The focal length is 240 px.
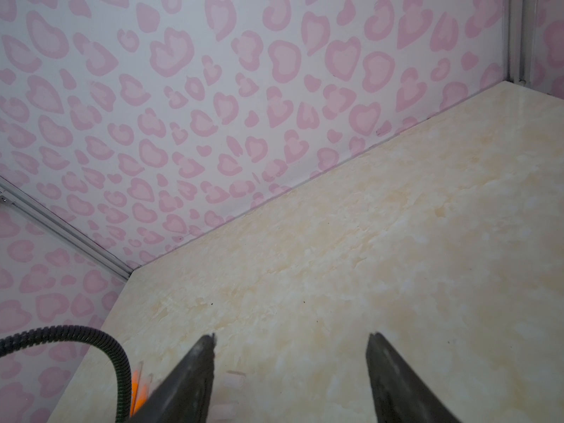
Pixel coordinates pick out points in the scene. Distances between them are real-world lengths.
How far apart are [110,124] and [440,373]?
0.74 m

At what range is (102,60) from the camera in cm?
49.9

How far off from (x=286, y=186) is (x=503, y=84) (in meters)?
0.51

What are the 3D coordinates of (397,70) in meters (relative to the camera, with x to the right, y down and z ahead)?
(0.245, -0.278, 0.494)

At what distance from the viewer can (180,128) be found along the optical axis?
0.57 metres

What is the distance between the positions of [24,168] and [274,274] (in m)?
0.72

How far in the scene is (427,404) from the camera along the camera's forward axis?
0.196 feet

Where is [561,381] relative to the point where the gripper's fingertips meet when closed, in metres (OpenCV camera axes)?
(0.229, 0.081, 0.093)

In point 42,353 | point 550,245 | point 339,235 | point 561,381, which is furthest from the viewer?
point 42,353

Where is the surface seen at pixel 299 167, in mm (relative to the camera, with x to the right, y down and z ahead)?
(48, -109, 628)

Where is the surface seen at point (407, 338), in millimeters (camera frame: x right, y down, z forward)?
(144, 136, 266)

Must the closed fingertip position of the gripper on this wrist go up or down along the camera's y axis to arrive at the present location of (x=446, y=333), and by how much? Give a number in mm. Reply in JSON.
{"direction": "down", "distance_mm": 72}

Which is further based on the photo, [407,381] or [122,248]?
[122,248]

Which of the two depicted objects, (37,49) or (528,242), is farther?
(37,49)

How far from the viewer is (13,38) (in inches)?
18.89

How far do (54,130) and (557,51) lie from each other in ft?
3.41

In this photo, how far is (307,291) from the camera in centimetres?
38.4

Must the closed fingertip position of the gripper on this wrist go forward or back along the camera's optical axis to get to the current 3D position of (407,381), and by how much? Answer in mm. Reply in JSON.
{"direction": "back", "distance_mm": 28}

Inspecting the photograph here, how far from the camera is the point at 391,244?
35.8 centimetres

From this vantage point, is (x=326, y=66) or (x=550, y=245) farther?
(x=326, y=66)

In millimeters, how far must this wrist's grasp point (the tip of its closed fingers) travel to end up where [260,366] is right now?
294

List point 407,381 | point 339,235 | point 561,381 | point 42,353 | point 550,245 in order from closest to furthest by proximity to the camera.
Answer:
point 407,381 → point 561,381 → point 550,245 → point 339,235 → point 42,353

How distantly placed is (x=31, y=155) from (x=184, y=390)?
0.84 m

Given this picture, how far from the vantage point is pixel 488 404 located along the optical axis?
0.20 metres

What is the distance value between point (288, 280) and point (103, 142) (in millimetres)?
559

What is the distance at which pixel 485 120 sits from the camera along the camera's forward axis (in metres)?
0.42

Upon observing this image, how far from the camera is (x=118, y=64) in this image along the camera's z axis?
1.649 ft
